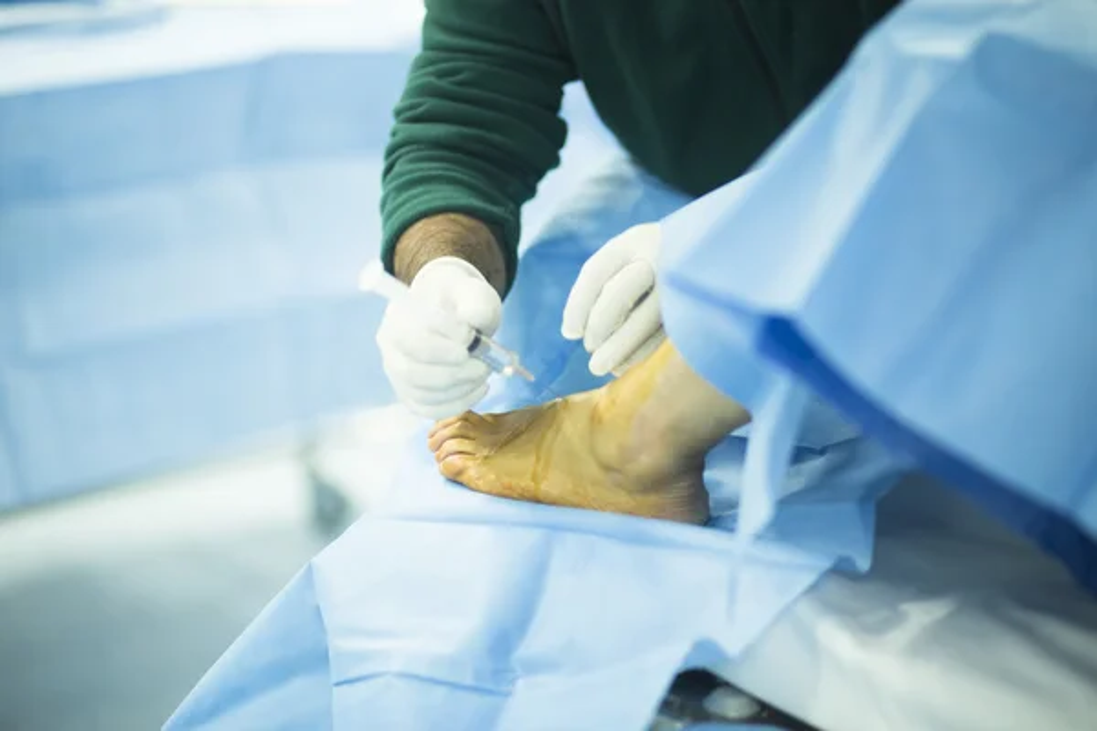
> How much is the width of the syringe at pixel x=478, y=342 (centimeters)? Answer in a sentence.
Edge to edge, the syringe at pixel x=478, y=342 spans 1.9 centimeters.
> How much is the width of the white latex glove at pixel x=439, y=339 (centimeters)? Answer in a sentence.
Edge to edge, the white latex glove at pixel x=439, y=339 spans 9.1 centimeters.
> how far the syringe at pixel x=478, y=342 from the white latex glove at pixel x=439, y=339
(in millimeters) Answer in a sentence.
The segment joining the syringe at pixel x=478, y=342 and the white latex glove at pixel x=439, y=339 has a length of 31 millimeters.
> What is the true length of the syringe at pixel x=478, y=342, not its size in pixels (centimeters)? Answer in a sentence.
The true length of the syringe at pixel x=478, y=342, not its pixel size, is 16.4 centimeters.
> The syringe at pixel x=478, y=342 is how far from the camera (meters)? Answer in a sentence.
The range from the camera to the syringe at pixel x=478, y=342 is 1.372 meters.
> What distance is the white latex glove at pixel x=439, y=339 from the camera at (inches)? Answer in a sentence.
Relative to the camera, the white latex glove at pixel x=439, y=339 sits at a depth of 53.7 inches.
